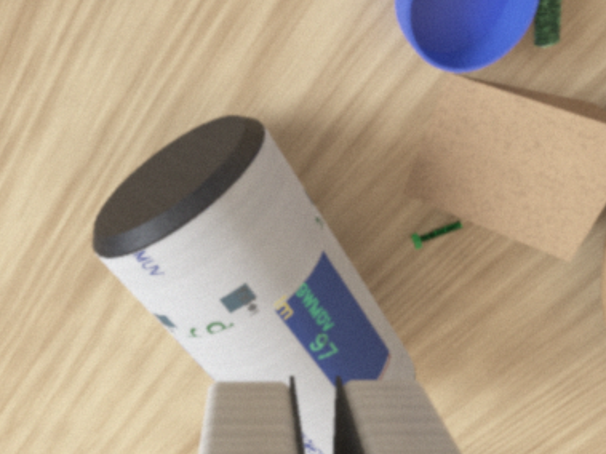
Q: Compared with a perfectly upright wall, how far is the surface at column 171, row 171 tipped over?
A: 0°
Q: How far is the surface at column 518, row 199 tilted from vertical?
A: 59°
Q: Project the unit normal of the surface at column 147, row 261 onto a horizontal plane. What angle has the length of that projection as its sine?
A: 16°
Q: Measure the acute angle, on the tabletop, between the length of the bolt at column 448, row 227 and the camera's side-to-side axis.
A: 23°
